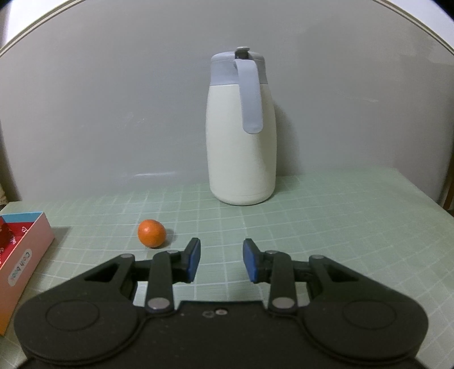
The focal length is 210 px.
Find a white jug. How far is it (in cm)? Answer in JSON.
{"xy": [241, 142], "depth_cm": 32.0}
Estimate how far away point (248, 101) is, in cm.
25.4
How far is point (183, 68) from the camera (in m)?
0.384
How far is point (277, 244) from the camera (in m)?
0.281
